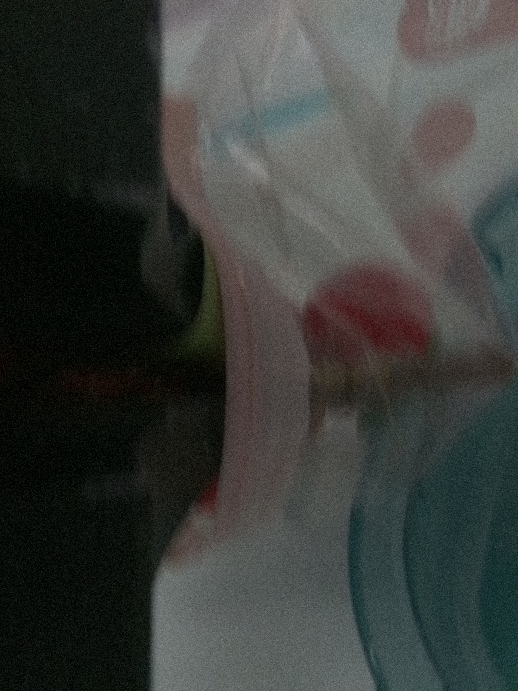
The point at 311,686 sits 19.9 centimetres from the camera.
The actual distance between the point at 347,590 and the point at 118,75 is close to 22.1 centimetres.
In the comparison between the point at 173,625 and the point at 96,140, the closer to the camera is the point at 96,140.
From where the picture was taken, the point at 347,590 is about 21.9 centimetres away.
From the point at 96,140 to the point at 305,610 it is 21.9 centimetres.
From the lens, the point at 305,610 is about 21.7 centimetres away.
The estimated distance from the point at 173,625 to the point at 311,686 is 6.3 centimetres.
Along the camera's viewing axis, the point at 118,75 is 4.3 centimetres out.
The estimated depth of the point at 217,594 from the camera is 22.8 centimetres.
